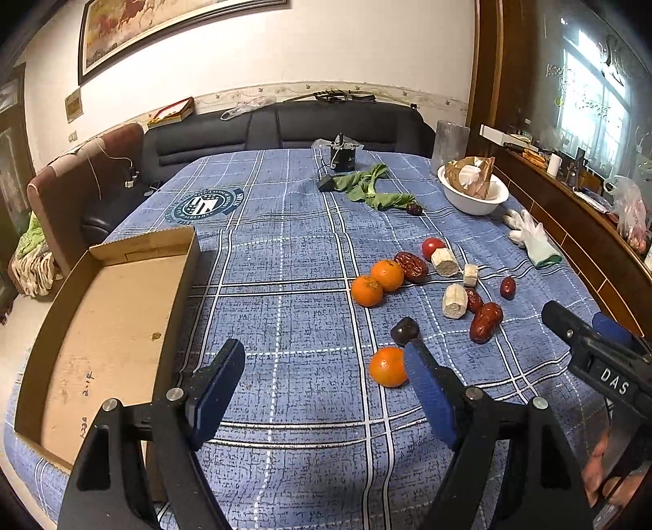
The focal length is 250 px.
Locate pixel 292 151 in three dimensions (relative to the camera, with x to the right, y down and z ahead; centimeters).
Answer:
(-9.1, -34.9, 64.5)

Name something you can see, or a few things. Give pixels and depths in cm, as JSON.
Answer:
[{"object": "worktop", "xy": [285, 261], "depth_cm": 30.1}, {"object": "open cardboard box", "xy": [118, 321], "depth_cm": 21.1}, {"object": "small dark fruit", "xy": [404, 330], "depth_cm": 20.8}]

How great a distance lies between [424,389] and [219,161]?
0.699 m

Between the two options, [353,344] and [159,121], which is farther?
[159,121]

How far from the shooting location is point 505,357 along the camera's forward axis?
19.7 centimetres

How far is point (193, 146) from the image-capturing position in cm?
119.9

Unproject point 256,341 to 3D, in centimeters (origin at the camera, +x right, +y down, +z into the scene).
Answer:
(-6.2, 6.1, 21.6)

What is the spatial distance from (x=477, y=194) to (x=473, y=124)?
1.108m

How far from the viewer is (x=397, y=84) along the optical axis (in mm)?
1175

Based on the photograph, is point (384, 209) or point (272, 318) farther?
point (384, 209)

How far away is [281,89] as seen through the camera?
48.32 inches

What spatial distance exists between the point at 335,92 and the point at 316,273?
1426 mm

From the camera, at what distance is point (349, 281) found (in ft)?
0.910

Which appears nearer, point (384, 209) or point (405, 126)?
point (384, 209)

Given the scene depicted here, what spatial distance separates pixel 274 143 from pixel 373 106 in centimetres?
59.9

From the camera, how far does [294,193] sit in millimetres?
433

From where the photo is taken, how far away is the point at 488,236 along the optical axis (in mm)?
357

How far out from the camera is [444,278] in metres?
0.284
